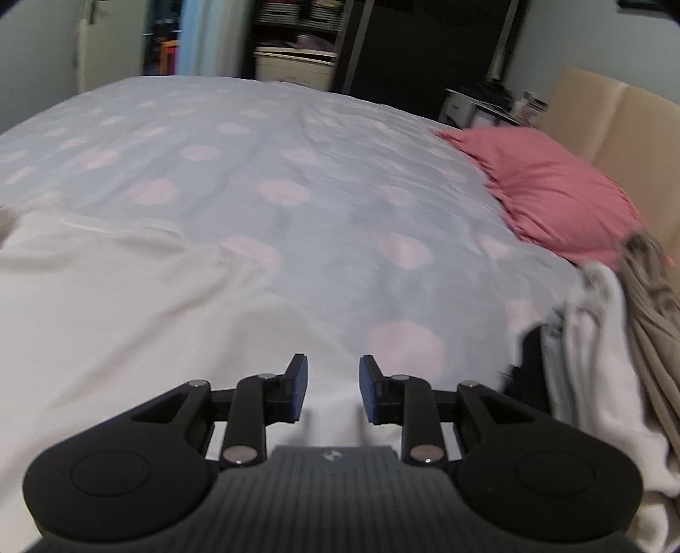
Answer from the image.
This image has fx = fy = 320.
Depth estimate for point (323, 246), please. In inches, please. Reply in plain English.
Answer: I'd estimate 13.5 in.
Tell me the distance between the white garment near (106, 306) and point (323, 246). In inches, please. Reply in plain English.
Answer: It's about 8.9 in.
Where along the depth axis is the white garment near (106, 306), counting from the camera? In inches, please. Reply in plain English.
Answer: It's roughly 8.6 in from the lens.
How far away from the viewer does the pillow near (553, 191) sit? In inches, please. Reply in plain English.
Answer: That's 19.4 in.
Let me check the distance from point (389, 251) to the pillow near (553, 191). In inches, please. Reply in plain English.
Answer: roughly 16.0 in
What depth would a depth sensor at the camera report for point (322, 315)? In inches, please. Reply in plain English.
Answer: Its depth is about 10.7 in.
For my depth test, please say which of point (348, 404) and point (565, 183) is the farther object. Reply in plain English.
Answer: Point (565, 183) is deeper.
Estimate depth: point (389, 251). In inches, please. Reply in plain English.
Answer: It's about 14.3 in away.
